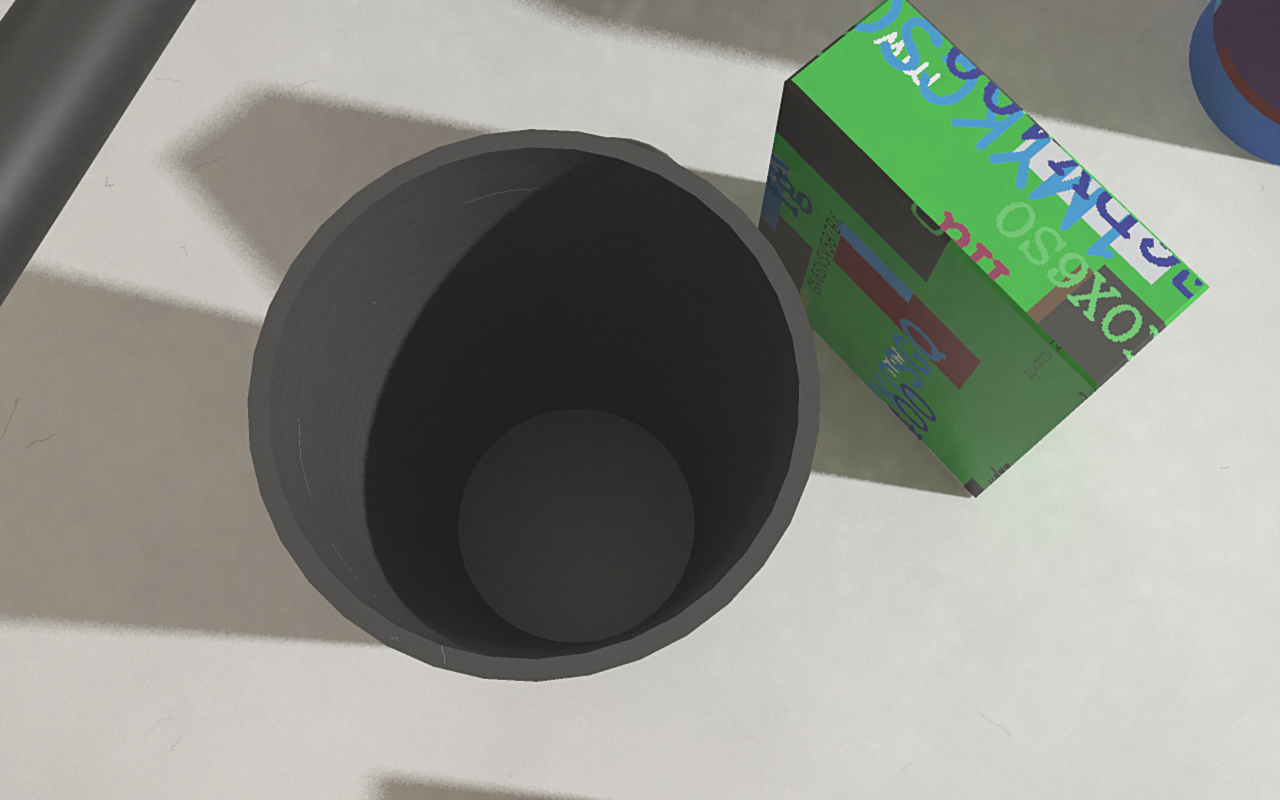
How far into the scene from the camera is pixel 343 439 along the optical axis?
0.740ft

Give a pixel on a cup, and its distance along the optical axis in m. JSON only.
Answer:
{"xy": [534, 405], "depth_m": 0.297}

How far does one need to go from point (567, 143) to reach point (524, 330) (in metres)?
0.063

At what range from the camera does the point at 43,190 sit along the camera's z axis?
20.2 cm

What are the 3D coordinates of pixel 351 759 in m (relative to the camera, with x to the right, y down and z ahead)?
(-0.060, 0.075, 0.287)

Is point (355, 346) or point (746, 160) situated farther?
point (746, 160)

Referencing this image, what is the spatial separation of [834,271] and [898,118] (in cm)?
5.0

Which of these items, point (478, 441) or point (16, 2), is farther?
point (478, 441)

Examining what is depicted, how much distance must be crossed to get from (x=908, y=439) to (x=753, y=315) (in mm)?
104

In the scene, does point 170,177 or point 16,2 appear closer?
point 16,2

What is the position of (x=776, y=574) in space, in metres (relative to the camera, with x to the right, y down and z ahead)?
(0.030, 0.038, 0.296)

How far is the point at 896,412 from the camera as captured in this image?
30.3cm

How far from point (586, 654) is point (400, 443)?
0.271 feet

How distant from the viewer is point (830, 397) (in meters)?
0.307

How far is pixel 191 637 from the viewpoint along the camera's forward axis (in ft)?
0.966

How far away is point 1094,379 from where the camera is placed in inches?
8.53

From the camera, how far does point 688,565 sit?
28.9 cm

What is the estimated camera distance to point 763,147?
1.061 ft
